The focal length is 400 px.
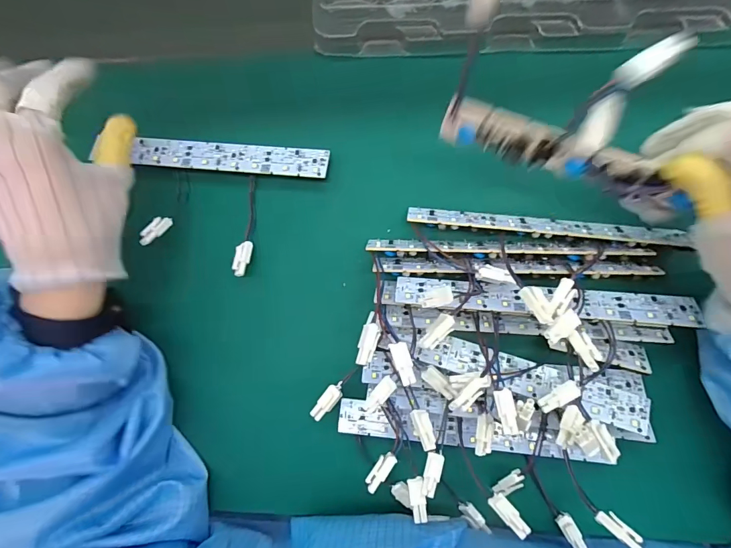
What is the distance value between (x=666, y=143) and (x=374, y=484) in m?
0.27

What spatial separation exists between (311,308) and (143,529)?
195 millimetres

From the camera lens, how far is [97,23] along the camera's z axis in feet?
1.09

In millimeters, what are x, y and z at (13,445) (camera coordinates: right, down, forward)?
(-221, 108, 250)

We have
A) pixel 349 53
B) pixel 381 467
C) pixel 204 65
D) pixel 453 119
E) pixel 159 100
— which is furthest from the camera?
pixel 204 65

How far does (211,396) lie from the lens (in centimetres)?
32.0

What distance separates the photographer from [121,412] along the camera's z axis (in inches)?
10.73

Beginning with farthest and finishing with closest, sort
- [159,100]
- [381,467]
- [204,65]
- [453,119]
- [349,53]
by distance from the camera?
[204,65] > [159,100] > [349,53] > [381,467] > [453,119]

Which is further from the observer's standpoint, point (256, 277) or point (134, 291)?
point (256, 277)

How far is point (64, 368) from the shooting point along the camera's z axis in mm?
221

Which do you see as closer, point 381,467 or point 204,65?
point 381,467

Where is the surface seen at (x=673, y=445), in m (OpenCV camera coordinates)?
(0.221, 0.123, 0.284)

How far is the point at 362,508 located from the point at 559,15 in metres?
0.38

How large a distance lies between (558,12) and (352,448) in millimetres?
344

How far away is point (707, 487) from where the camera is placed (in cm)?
27.5

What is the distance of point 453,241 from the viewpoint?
0.961 ft

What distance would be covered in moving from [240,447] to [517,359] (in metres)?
0.23

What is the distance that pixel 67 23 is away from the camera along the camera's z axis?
12.67 inches

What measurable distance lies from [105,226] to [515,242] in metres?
0.27

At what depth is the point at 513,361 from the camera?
0.28 m

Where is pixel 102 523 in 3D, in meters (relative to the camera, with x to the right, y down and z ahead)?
(-0.175, 0.166, 0.264)

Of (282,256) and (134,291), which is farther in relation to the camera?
(282,256)

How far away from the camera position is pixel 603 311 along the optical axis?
0.839 feet
